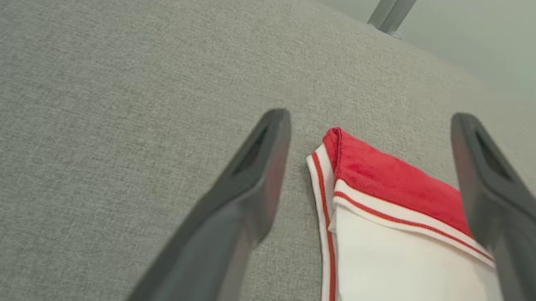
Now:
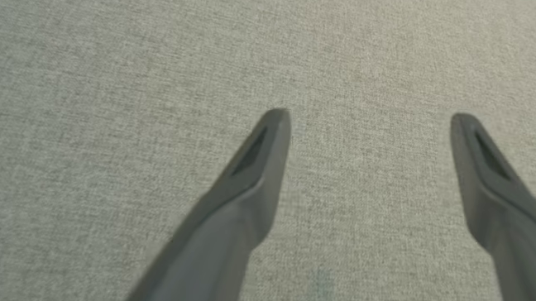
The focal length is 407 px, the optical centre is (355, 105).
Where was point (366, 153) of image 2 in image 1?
[292, 189]
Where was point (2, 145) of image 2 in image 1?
[11, 158]
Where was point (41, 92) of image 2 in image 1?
[45, 122]
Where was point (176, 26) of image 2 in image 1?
[152, 83]
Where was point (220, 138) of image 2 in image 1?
[178, 168]
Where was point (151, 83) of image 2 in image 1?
[129, 123]
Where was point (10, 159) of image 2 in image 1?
[16, 168]
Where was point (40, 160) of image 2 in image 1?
[39, 172]
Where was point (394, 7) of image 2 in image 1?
[329, 81]
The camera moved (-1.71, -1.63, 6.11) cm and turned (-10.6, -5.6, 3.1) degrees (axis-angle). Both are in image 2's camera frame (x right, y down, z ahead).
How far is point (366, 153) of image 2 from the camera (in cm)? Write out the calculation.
In image 1: (292, 189)
Lens distortion: small
Corrected for the turn = (292, 189) rotated by (10.6, 5.6, -3.1) degrees = (336, 114)
Parallax in y = 114 - 153 = -39 px
Pixels from centre = 114 - 105 = 9 px
Depth = (focal length × move down - pixels from centre × move ahead) / parallax = (407 × (-1.63) - 9 × 6.11) / (-39) = (-663.41 - 54.99) / (-39) = -718.4 / (-39) = 18.4 cm
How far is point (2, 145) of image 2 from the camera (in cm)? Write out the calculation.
In image 1: (11, 158)
Lens distortion: too large to triangulate
Estimated depth ≈ 13.3 cm
